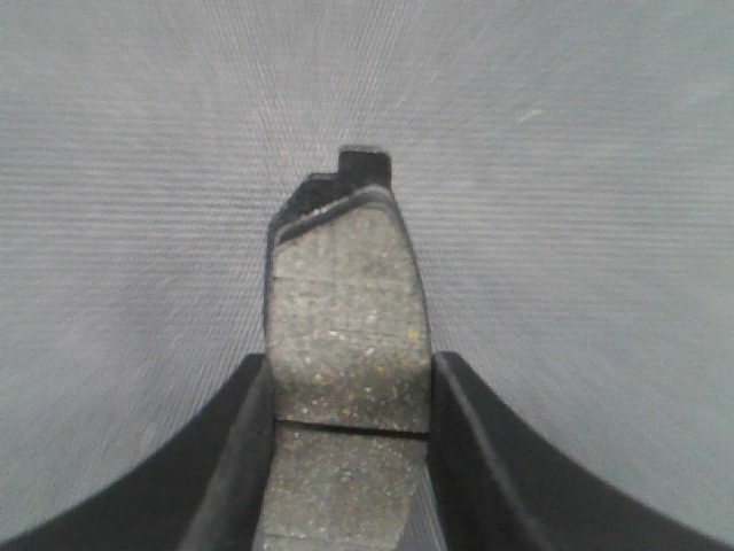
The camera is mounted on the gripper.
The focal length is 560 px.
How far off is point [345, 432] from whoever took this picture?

Approximately 11 cm.

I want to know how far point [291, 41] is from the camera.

Approximately 18 cm.

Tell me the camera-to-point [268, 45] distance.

Approximately 18 cm.

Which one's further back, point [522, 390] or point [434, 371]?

Point [522, 390].

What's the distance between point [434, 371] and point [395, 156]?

Approximately 8 cm.

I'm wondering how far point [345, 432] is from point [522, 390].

Approximately 8 cm.

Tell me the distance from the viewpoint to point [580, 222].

Approximately 18 cm.

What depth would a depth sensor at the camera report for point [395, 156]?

Approximately 17 cm.

